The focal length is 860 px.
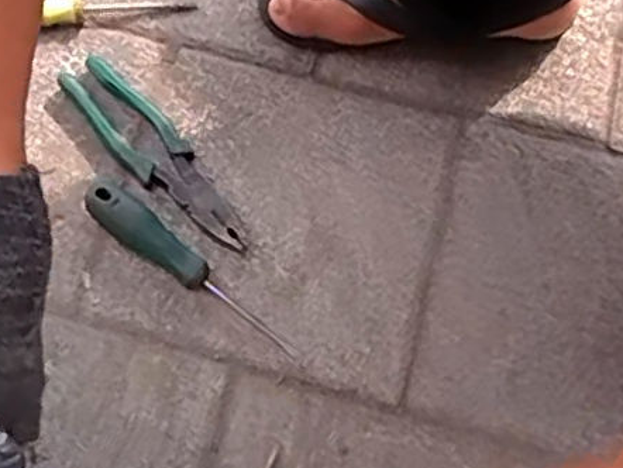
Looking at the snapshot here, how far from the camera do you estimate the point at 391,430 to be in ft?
2.045

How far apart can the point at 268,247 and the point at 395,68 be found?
194 mm

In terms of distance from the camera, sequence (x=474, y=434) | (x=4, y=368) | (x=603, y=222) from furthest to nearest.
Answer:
(x=603, y=222) → (x=474, y=434) → (x=4, y=368)

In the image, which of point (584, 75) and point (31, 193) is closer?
point (31, 193)

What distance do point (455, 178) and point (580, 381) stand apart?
0.181 m

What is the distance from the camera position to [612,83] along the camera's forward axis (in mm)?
733

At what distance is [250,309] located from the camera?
2.124 ft

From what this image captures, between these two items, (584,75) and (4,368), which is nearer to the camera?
(4,368)

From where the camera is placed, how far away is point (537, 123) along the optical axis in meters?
0.721

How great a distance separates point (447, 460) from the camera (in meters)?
0.616

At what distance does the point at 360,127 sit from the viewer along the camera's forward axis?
2.318 feet

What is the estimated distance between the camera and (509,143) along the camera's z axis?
0.711 meters

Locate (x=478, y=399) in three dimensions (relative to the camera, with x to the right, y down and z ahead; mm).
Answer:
(122, 121, 634)

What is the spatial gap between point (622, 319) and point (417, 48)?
273 mm

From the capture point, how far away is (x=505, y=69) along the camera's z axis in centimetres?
73.3

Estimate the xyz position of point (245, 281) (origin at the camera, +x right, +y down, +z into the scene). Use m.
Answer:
(-0.050, 0.036, 0.654)

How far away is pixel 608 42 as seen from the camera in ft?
2.452

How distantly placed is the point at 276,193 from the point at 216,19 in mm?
170

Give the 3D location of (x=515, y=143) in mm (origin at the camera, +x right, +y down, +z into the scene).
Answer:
(168, -75, 712)

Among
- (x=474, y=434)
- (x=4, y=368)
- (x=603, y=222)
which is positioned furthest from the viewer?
(x=603, y=222)

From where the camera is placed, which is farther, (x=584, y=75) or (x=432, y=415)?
(x=584, y=75)

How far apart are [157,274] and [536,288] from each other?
290 mm

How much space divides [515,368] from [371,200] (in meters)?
0.167
